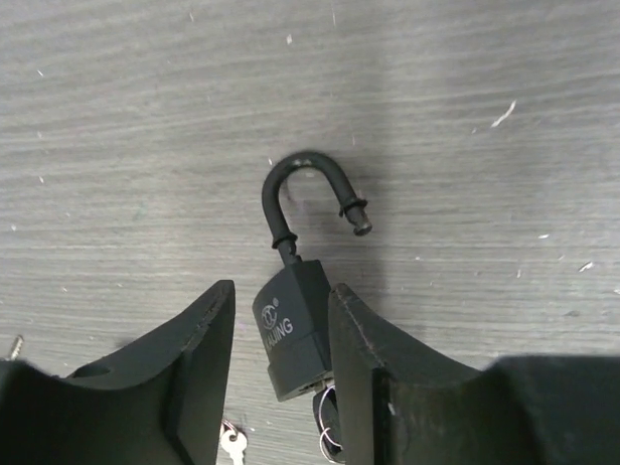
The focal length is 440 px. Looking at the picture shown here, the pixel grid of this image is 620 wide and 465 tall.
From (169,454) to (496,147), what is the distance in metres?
0.17

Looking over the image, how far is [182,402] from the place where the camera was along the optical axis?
0.07 metres

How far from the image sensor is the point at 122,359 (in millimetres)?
80

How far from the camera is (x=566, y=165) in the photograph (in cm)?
18.3

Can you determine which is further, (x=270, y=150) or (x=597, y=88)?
(x=270, y=150)

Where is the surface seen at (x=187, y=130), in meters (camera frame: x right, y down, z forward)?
(-0.065, -0.054, 0.227)

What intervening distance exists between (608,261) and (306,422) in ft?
0.54

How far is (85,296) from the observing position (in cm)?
26.5

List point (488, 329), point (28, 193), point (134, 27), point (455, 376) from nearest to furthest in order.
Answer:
point (455, 376) < point (488, 329) < point (134, 27) < point (28, 193)

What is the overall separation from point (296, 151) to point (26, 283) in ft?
0.68

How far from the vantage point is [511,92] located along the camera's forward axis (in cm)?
18.4

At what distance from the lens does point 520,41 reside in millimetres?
180

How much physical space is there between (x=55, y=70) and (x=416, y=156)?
0.684ft

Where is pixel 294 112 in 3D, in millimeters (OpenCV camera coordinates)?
(-8, -58, 210)

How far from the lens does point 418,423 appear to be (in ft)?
0.17

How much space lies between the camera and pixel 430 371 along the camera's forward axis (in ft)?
0.24

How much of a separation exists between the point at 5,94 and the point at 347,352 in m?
0.28

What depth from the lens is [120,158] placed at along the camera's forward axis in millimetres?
241

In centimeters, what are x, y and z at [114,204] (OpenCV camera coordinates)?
(-11.4, -1.6, 24.8)

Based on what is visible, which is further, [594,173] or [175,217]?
[175,217]

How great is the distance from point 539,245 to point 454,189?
0.04m

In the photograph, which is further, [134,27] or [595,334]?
[134,27]

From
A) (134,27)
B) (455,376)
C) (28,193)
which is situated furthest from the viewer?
(28,193)
